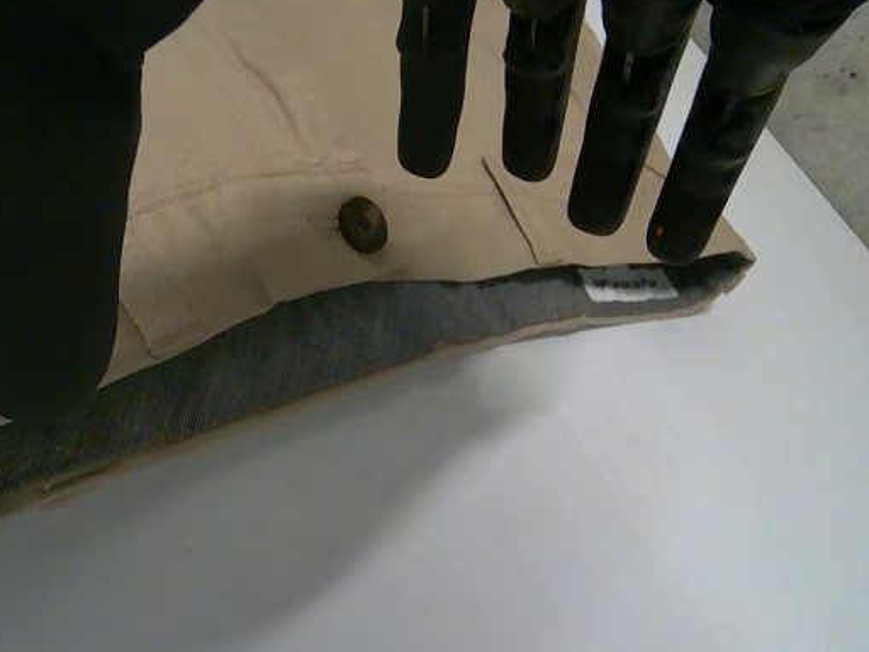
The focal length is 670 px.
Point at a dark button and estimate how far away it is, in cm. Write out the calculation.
Location: (364, 226)
Opposite edges: (350, 199), (376, 251)
Span in the image = √((376 - 350)² + (251 - 199)²) = 58 px
Actual span ≈ 1.8 cm
Depth = focal length × actual span / span in the image = 670 × 1.8 / 58 = 20.8 cm
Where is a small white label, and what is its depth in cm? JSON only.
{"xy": [620, 282], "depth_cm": 30.6}
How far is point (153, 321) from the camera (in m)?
0.152
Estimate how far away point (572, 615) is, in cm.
19.9
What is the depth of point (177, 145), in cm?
18.4
